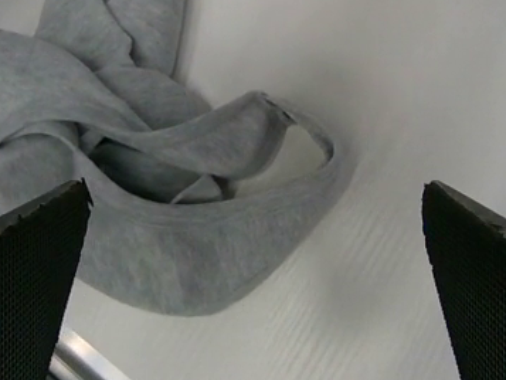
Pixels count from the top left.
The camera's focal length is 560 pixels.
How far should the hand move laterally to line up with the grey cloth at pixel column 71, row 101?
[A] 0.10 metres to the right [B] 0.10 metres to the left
[B]
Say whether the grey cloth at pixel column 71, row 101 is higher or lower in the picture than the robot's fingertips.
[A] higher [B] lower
[A]
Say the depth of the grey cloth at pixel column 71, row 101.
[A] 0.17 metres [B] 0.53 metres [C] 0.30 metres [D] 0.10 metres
[C]
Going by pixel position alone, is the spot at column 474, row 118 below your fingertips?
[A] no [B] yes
[A]
